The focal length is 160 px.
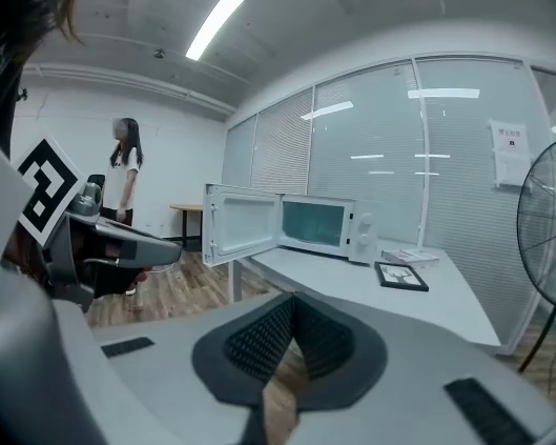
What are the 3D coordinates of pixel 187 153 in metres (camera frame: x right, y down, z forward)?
(-1.773, -1.315, 2.737)

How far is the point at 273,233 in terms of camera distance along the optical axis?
2.323 feet

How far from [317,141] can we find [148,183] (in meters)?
2.90

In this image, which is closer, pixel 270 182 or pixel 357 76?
pixel 357 76

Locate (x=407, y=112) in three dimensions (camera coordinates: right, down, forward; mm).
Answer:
(1001, -871, 843)

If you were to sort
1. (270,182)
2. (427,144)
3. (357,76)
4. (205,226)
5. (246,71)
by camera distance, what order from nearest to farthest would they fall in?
(205,226) → (427,144) → (357,76) → (270,182) → (246,71)

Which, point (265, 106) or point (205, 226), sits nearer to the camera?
point (205, 226)

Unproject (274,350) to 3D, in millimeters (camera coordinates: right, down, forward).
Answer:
(-3, 77, 82)

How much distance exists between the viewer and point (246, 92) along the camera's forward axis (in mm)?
2486

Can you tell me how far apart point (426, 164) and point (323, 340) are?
1.35 meters

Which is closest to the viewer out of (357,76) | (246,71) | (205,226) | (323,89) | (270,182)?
(205,226)

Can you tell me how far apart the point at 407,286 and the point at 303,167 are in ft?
4.95

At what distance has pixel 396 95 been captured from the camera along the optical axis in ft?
2.86

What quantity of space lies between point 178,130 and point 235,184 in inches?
63.49

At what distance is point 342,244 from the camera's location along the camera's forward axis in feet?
2.03

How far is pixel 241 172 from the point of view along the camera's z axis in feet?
8.53

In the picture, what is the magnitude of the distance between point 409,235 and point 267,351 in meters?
1.30

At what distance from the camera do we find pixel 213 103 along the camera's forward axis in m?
2.47

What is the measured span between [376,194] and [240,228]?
1.10 meters

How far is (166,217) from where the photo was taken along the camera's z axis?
2.69 metres

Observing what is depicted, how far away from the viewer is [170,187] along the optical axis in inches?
104.85

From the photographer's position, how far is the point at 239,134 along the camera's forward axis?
8.778ft
